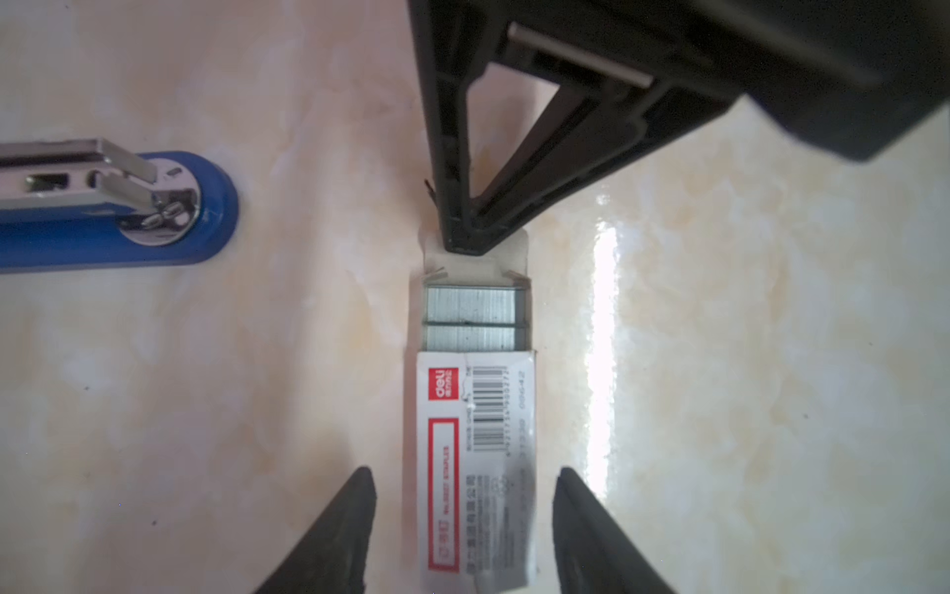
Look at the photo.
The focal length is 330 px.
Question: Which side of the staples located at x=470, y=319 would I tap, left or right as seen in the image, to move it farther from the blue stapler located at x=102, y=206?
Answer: left

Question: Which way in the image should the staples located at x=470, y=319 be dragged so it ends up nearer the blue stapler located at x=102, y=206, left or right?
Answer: left

